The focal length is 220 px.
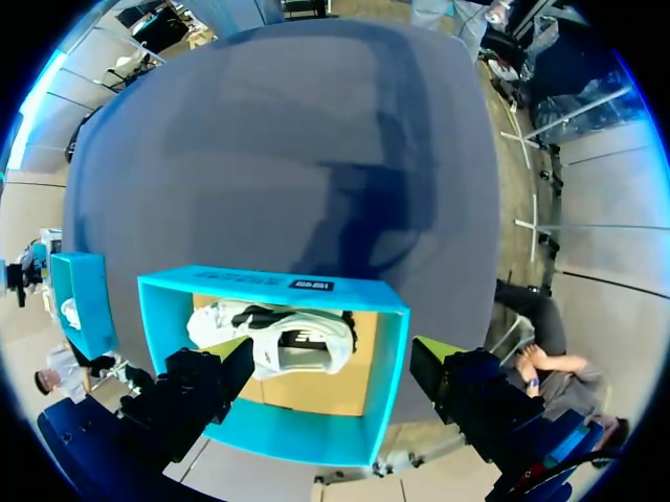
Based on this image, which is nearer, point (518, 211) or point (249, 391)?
point (249, 391)

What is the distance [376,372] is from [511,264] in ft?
4.315

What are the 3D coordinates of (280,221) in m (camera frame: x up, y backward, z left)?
(0.058, -0.357, 0.089)

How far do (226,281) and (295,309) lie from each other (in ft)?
0.365

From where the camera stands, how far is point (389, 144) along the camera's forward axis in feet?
1.111

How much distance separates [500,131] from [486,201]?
130.8 cm

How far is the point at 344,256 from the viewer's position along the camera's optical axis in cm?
35.6

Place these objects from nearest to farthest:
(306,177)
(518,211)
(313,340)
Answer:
(313,340) → (306,177) → (518,211)

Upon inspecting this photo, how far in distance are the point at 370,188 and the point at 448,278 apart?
207mm

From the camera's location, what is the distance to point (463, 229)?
34.3 cm

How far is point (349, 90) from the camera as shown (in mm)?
333

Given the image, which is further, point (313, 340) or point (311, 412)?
point (311, 412)

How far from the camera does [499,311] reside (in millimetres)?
1122

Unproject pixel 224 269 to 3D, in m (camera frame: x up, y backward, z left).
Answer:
(-0.023, -0.354, 0.190)

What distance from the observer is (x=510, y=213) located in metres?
1.045

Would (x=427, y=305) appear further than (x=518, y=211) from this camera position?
No

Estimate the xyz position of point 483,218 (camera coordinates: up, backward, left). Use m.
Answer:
(0.071, -0.339, -0.278)

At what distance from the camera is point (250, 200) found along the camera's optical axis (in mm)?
357

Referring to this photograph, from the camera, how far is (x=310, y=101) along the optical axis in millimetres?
338

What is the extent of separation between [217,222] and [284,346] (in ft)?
0.815

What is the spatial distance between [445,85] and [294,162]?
367 millimetres

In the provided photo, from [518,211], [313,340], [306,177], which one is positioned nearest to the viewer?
[313,340]

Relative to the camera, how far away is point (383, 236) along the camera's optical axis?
35.1cm
